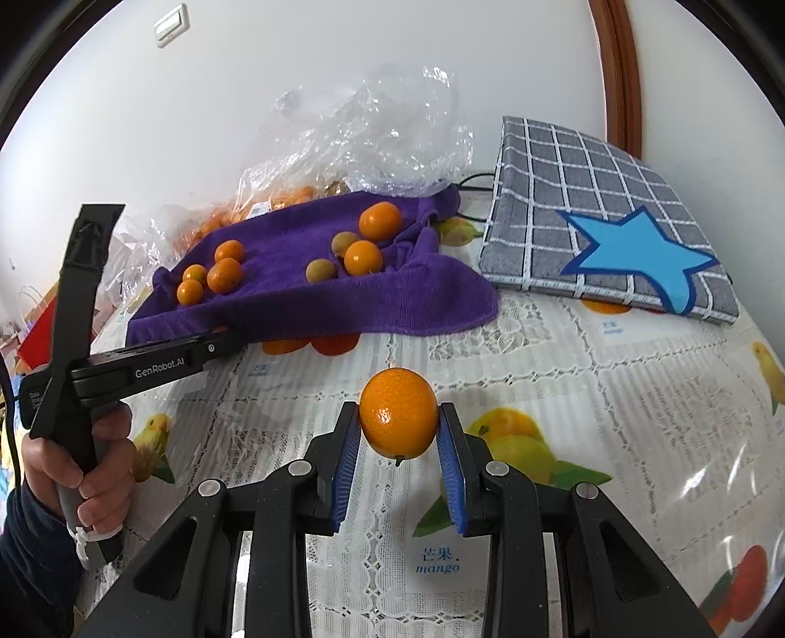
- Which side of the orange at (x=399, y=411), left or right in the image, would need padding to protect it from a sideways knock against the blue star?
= right
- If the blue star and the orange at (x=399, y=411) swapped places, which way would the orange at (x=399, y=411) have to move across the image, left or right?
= right
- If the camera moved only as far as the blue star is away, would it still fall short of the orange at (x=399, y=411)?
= no
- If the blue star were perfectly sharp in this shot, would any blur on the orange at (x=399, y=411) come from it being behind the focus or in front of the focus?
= in front of the focus
